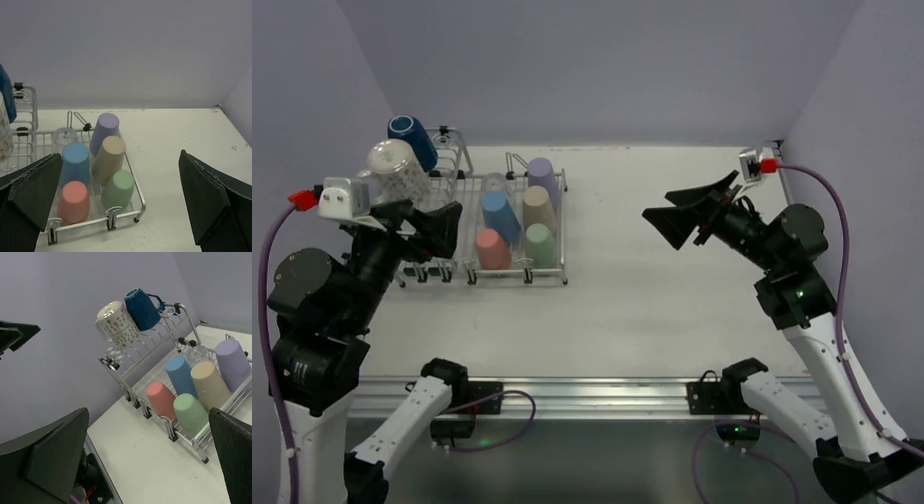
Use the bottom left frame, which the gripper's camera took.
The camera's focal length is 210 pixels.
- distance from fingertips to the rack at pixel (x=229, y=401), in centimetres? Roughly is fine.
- roughly 40 centimetres
